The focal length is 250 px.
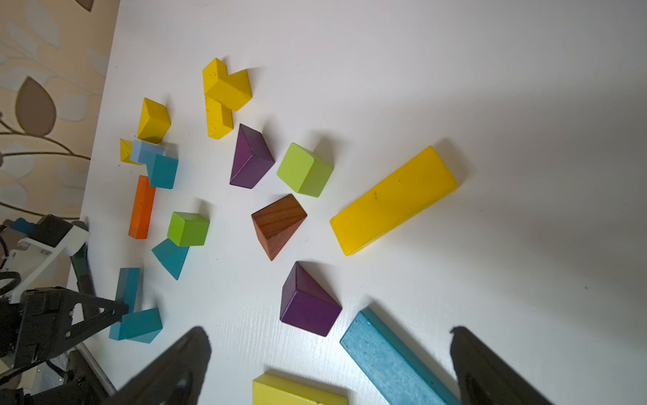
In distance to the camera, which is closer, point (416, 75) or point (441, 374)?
point (441, 374)

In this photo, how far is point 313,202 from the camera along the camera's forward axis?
0.221m

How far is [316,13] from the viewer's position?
9.54 inches

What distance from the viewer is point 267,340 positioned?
23.2 cm

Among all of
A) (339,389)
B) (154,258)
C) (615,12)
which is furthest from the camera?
(154,258)

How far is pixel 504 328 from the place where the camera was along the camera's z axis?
143 mm

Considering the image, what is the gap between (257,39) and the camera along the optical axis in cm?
28.5

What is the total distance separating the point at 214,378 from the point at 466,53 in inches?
14.15

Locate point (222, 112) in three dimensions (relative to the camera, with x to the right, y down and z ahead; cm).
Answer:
(-11.7, -9.7, 28.5)

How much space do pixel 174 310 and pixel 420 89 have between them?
1.174 ft

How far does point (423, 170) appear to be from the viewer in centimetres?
16.0

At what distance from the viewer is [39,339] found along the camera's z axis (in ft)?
0.882

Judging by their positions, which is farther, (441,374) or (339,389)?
(339,389)

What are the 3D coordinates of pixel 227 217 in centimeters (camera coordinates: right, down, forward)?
(-10.9, 1.6, 28.0)

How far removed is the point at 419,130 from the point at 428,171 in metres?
0.037

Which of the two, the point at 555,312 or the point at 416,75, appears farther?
the point at 416,75

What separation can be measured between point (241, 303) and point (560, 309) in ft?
0.821

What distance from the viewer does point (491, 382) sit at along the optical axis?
2.90 inches

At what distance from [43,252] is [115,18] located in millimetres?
622

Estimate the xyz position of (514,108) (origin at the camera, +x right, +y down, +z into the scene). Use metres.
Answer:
(0.119, -0.054, 0.151)

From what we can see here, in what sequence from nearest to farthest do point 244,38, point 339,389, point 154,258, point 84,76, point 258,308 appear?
point 339,389, point 258,308, point 244,38, point 154,258, point 84,76

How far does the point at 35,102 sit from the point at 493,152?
0.852 meters

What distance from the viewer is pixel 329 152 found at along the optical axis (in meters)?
0.217
